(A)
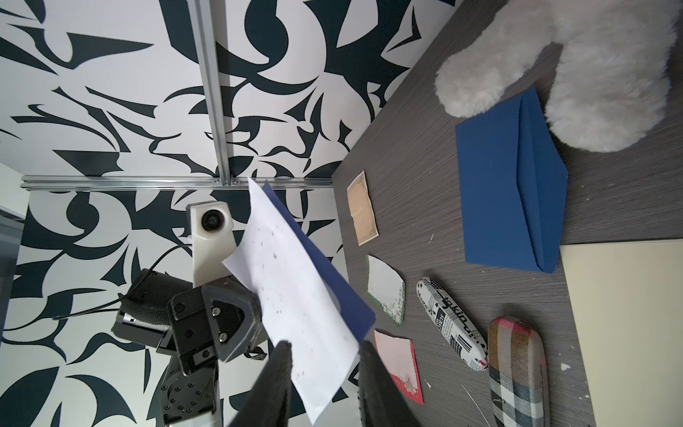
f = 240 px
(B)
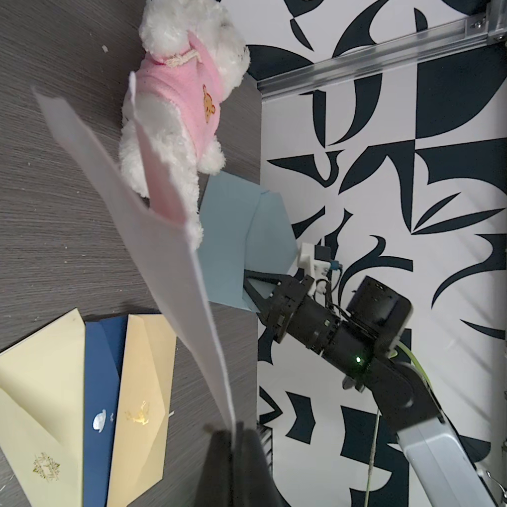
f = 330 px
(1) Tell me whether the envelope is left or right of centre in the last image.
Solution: Left
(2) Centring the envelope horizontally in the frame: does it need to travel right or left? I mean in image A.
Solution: Left
